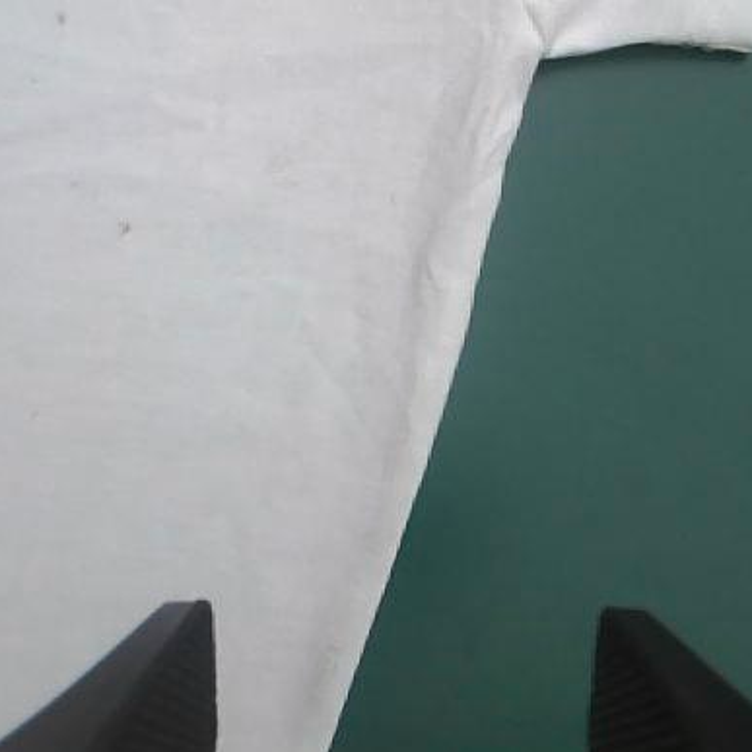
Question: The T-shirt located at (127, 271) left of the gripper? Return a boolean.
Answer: True

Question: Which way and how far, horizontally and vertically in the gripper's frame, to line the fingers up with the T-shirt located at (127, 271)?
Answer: Left 2.7 in, up 0.9 in.

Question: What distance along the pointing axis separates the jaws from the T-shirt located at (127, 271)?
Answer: 5.4 in.

